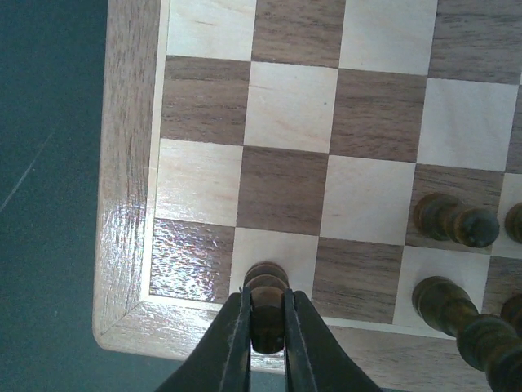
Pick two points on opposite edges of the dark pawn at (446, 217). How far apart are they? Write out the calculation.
Real size ≈ 2.7 cm
Endpoints: (414, 210), (499, 231)
Apparent size = √((499 - 414)² + (231 - 210)²) = 88 px
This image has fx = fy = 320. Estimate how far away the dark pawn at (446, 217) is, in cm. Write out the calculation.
Depth = focal length · real size / apparent size = 320 · 2.7 / 88 = 9.8 cm
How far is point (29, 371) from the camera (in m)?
0.154
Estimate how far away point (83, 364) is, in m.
0.152
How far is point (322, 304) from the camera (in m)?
0.118
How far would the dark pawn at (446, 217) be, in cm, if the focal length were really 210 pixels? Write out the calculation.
Depth = focal length · real size / apparent size = 210 · 2.7 / 88 = 6.4 cm
